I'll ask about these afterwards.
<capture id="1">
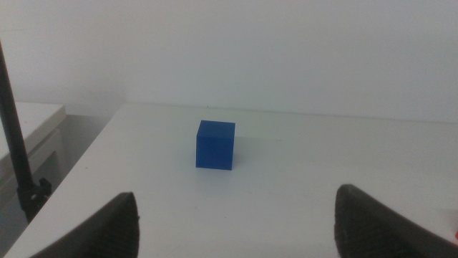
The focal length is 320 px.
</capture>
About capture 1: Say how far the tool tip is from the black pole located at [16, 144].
The black pole located at [16, 144] is 42.5 cm away.

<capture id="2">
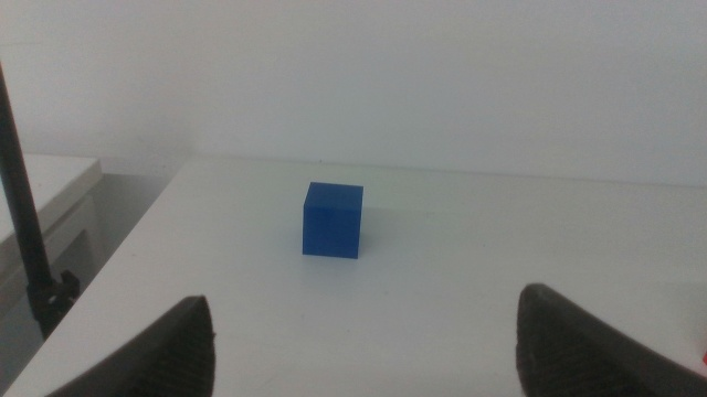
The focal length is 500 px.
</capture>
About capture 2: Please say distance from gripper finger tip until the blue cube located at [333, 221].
Approximately 32.3 cm.

